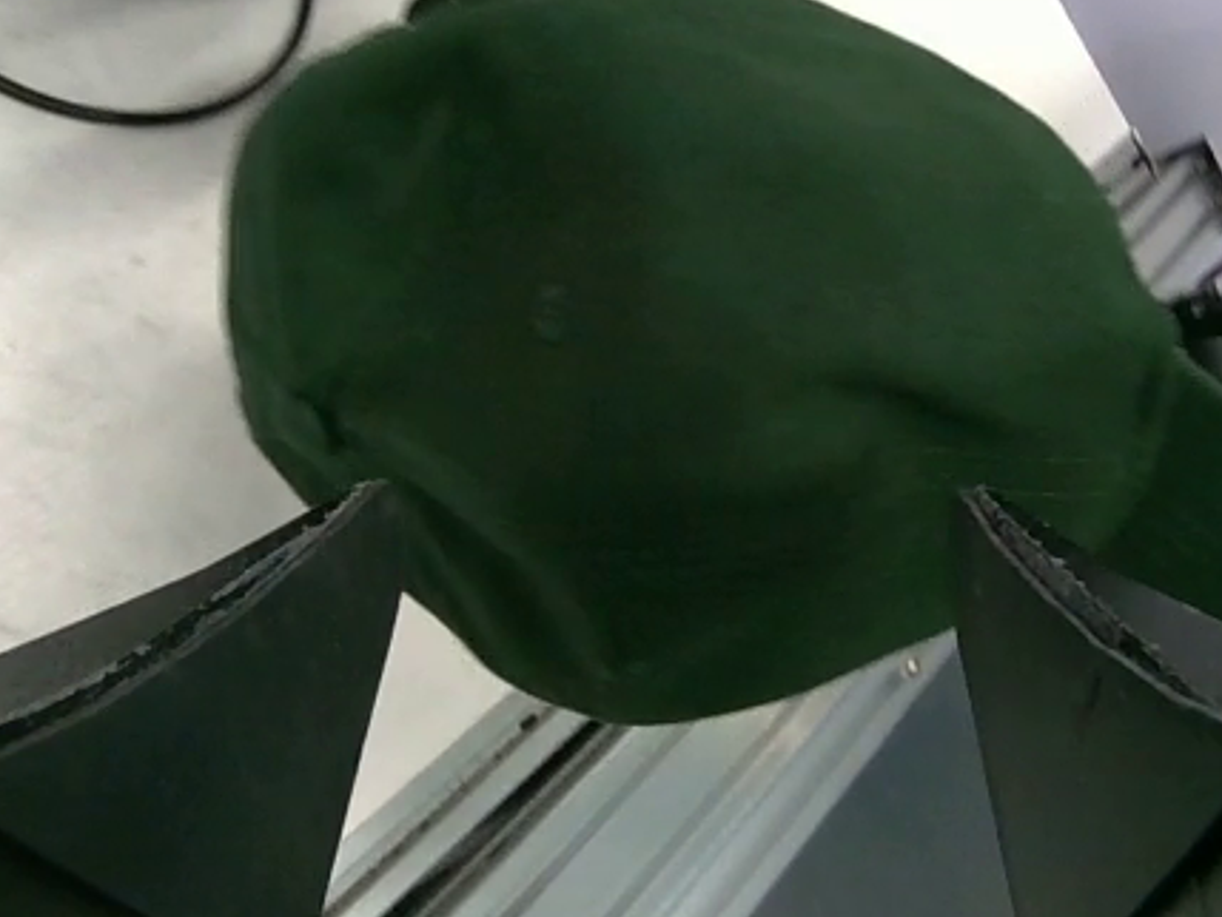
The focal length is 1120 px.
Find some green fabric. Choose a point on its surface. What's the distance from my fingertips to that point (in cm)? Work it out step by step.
Where the fingertips would meet: pixel (679, 506), depth ≈ 14.9 cm
Green fabric: pixel (630, 257), depth ≈ 15.8 cm
Forward = object depth - fingertip depth = 15.8 - 14.9 = 0.9 cm
Right of the fingertips ≈ -0.7 cm
Down from the fingertips ≈ -3.4 cm
Straight-line distance = √(forward² + right² + down²) = √(0.9² + (-0.7)² + (-3.4)²) = 3.6 cm
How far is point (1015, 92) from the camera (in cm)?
69.5
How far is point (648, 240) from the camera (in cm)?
15.7
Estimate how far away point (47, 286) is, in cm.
33.9
